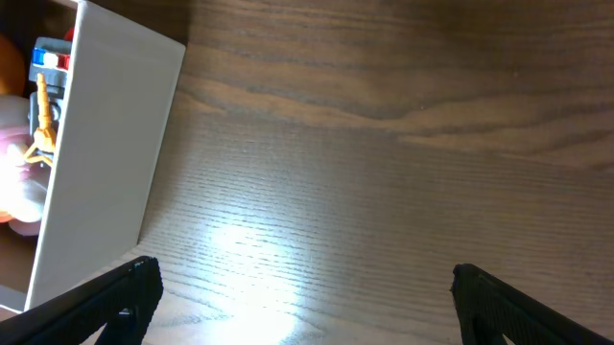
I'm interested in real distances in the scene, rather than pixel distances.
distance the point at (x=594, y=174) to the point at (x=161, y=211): 35.3 centimetres
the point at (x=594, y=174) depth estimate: 23.5 centimetres
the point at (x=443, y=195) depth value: 25.0 centimetres
